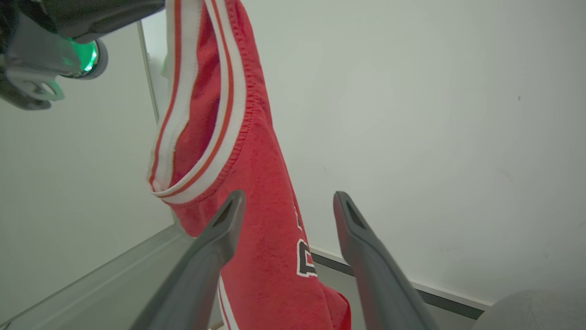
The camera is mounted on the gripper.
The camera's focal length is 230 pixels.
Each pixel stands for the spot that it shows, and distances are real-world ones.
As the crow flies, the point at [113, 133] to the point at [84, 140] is 8.1 cm.
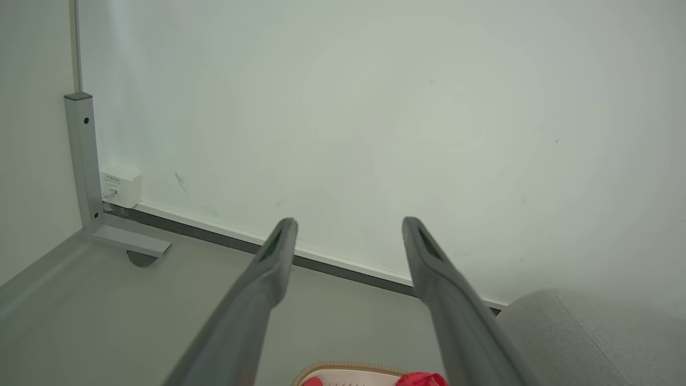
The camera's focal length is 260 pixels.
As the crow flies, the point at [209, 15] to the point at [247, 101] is 17.6 cm.
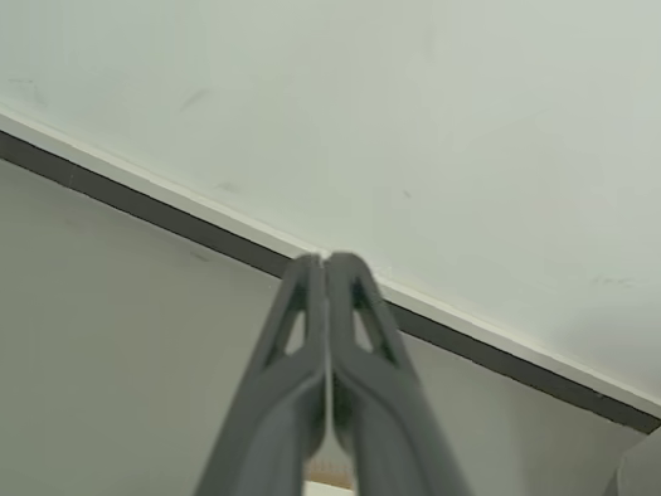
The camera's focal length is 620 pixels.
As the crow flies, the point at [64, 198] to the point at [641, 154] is 68.6 cm.
